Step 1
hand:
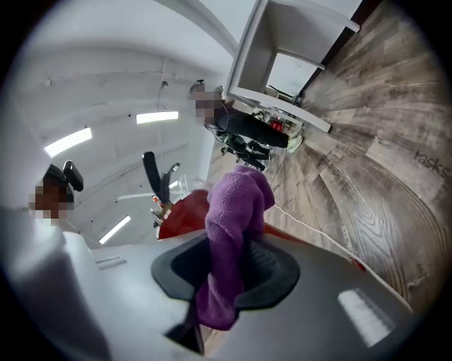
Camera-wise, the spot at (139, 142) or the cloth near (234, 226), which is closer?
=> The cloth near (234, 226).
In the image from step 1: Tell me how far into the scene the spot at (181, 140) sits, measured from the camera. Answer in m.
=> 4.08 m.
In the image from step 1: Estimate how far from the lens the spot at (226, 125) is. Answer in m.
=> 1.22 m.
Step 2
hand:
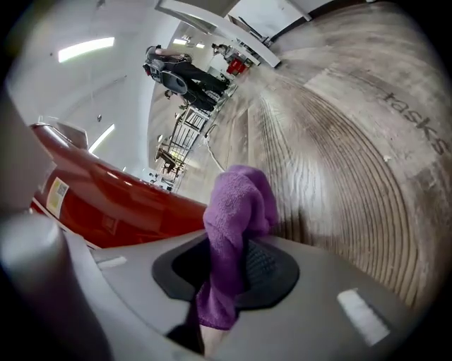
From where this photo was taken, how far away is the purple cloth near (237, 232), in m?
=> 0.08 m.
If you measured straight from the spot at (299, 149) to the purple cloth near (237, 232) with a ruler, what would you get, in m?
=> 0.15 m.
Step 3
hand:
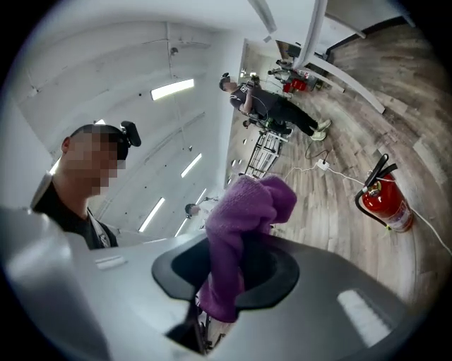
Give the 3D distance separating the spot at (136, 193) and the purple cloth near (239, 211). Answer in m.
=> 4.02 m.
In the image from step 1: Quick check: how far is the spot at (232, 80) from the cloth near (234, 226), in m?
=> 0.85 m.
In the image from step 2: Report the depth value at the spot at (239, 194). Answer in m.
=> 0.09 m.
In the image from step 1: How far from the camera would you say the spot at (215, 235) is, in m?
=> 0.08 m.
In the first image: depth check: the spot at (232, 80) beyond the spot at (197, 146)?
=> No.
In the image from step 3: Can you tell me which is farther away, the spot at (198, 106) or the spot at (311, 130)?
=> The spot at (198, 106).
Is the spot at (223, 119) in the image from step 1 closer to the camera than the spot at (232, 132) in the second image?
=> No.
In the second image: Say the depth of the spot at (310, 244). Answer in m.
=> 0.08 m.
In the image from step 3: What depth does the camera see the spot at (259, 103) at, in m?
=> 1.24 m.
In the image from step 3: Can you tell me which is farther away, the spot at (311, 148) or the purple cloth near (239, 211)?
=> The spot at (311, 148).
